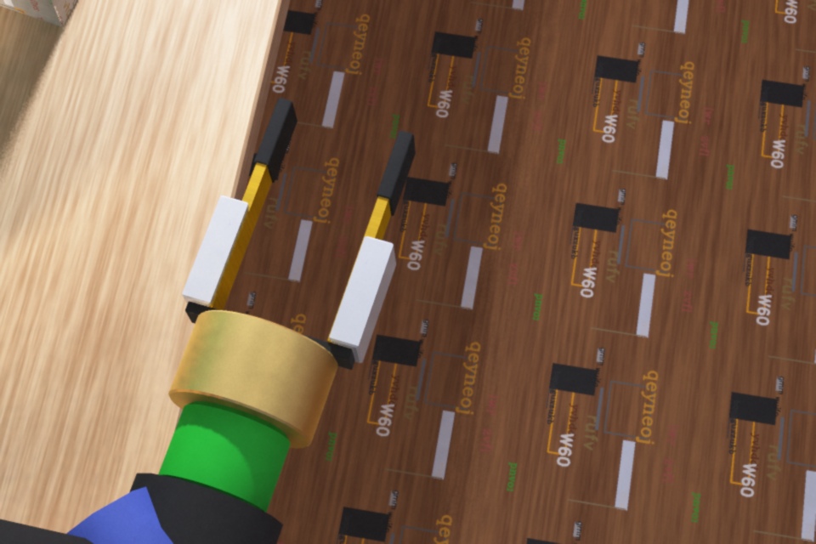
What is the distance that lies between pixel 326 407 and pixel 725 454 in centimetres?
48.0

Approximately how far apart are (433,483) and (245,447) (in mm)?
1067

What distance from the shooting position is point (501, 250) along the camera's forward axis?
1.898 m

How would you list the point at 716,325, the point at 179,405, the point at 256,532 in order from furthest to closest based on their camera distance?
the point at 716,325, the point at 179,405, the point at 256,532

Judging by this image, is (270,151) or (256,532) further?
(270,151)

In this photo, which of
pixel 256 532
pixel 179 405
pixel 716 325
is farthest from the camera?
pixel 716 325

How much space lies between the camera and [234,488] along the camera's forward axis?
731 millimetres

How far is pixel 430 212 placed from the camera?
191.9 centimetres

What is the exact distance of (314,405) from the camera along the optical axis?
75.8cm

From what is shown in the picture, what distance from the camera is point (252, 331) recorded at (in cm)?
74.4

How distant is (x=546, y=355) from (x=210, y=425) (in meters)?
1.138

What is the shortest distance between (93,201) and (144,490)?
0.242m

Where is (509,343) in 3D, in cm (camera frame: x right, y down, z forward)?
(12.5, 8.8, 185.1)

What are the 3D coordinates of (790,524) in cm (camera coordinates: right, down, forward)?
(44.8, 29.6, 176.4)

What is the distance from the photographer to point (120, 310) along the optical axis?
2.882 ft

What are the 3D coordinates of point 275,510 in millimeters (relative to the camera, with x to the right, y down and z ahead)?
(-156, 281, 1775)

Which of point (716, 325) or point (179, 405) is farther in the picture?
point (716, 325)

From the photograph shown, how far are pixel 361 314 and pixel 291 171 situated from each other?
118.8 cm

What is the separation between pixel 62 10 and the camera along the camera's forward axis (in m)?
0.942

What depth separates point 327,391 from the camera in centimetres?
77.1

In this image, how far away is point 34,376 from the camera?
86.4cm

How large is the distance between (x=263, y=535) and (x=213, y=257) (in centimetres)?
15.0

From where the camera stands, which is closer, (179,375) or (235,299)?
(179,375)
